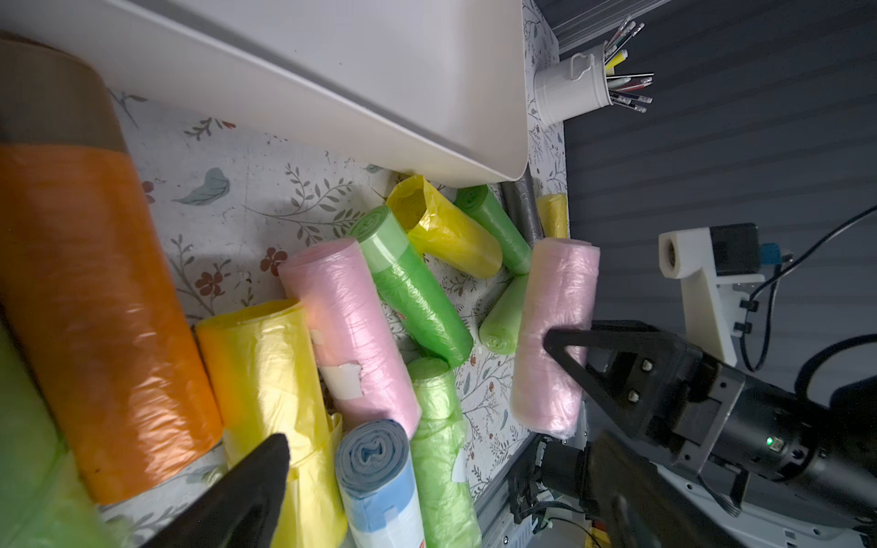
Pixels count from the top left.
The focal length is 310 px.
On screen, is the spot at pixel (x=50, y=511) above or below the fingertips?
The spot at pixel (x=50, y=511) appears below the fingertips in the 2D image.
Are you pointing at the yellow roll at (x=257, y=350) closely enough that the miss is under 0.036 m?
No.
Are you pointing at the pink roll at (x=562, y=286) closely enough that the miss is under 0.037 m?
No.
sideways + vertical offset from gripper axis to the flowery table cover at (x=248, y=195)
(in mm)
Move 111 mm to the left and 45 mm up.
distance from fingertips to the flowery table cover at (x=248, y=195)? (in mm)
I estimate 168 mm.
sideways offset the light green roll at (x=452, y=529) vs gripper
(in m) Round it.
Close to 0.01 m to the right.
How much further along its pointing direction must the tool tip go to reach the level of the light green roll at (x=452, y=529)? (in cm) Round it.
About 7 cm along the axis.
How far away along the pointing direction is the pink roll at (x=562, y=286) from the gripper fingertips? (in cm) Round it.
The pink roll at (x=562, y=286) is 13 cm ahead.
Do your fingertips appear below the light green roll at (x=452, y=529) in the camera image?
No.
